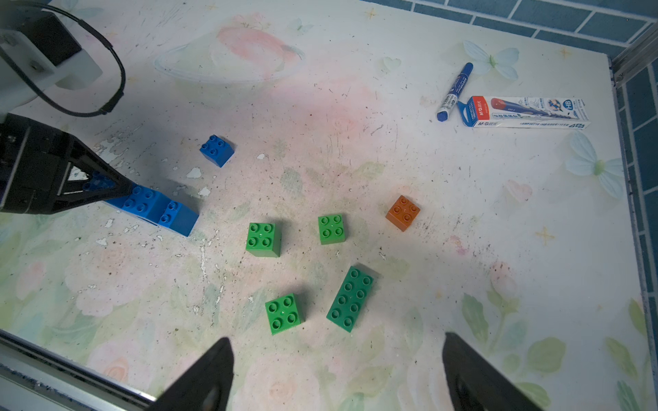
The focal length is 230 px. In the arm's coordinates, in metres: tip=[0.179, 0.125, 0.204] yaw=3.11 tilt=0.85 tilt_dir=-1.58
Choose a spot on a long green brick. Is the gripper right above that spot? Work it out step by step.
Long green brick: pixel (350, 299)
Where the gripper would land: (335, 323)
Offset right in the image ≈ 0.016 m
Offset up in the image ≈ 0.024 m
Image right, in the arm's axes = (cos(yaw), sin(yaw)) = (cos(3.11), sin(3.11)) = (-1.000, 0.032)
Image up, in the arm's axes = (-sin(yaw), cos(yaw)) = (-0.032, -1.000)
Move = offset right · image right + offset up · image up = 0.016 · (-1.000, 0.032) + 0.024 · (-0.032, -1.000) = (-0.017, -0.023) m
Goal = tip + move = (0.179, 0.125) + (-0.017, -0.023) = (0.162, 0.102) m
Distance to move = √((-0.017)² + (-0.023)²) = 0.029 m
Lined up (within 0.02 m)? 0.029 ≥ 0.02, so no
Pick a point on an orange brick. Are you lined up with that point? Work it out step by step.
Orange brick: pixel (403, 212)
Where the gripper would land: (335, 323)
Offset right in the image ≈ 0.089 m
Offset up in the image ≈ 0.125 m
Image right, in the arm's axes = (cos(yaw), sin(yaw)) = (cos(3.11), sin(3.11)) = (-1.000, 0.032)
Image up, in the arm's axes = (-sin(yaw), cos(yaw)) = (-0.032, -1.000)
Move = offset right · image right + offset up · image up = 0.089 · (-1.000, 0.032) + 0.125 · (-0.032, -1.000) = (-0.093, -0.122) m
Goal = tip + move = (0.179, 0.125) + (-0.093, -0.122) = (0.086, 0.003) m
Distance to move = √((-0.093)² + (-0.122)²) = 0.153 m
Lined up (within 0.02 m)? 0.153 ≥ 0.02, so no
